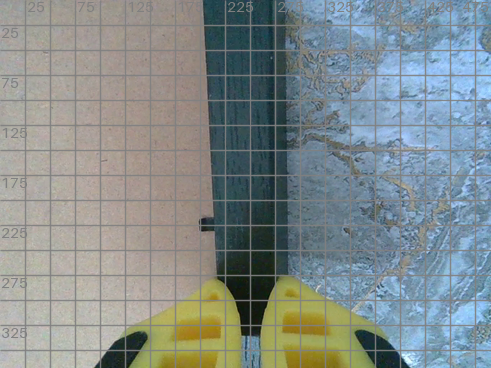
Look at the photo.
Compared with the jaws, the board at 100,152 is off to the left.
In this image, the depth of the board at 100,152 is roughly 124 millimetres.
